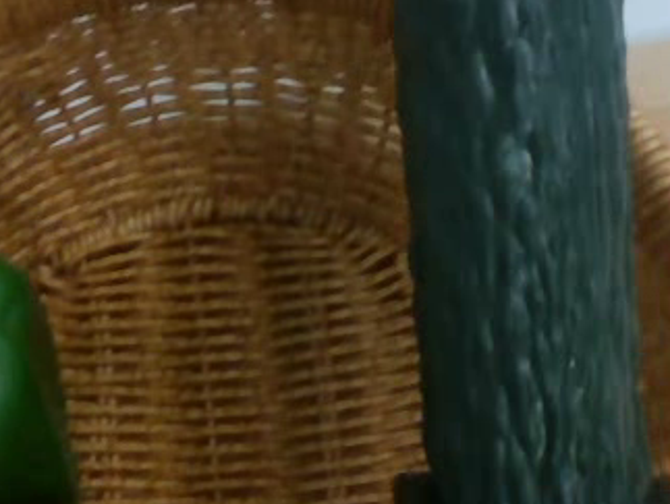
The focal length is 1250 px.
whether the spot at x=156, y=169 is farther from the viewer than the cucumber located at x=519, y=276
Yep
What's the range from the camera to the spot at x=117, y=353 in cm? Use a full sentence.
The depth at the spot at x=117, y=353 is 34.1 cm.
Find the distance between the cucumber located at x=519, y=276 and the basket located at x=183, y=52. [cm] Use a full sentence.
The distance separating the cucumber located at x=519, y=276 and the basket located at x=183, y=52 is roughly 19.8 cm.
